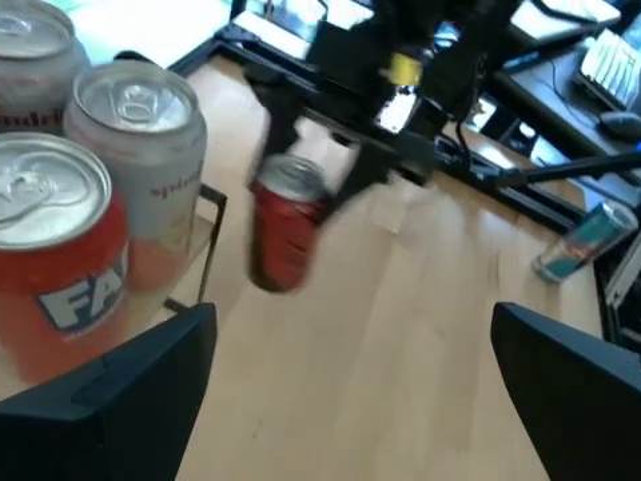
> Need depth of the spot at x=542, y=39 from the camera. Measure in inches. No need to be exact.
About 35in
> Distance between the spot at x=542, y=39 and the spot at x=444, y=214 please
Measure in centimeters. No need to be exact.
About 52cm
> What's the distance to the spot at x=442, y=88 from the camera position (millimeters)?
About 630mm
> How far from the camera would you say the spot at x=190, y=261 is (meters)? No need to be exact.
About 0.30m
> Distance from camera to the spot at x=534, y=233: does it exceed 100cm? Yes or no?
No
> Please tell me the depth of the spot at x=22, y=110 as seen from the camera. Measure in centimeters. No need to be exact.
About 20cm
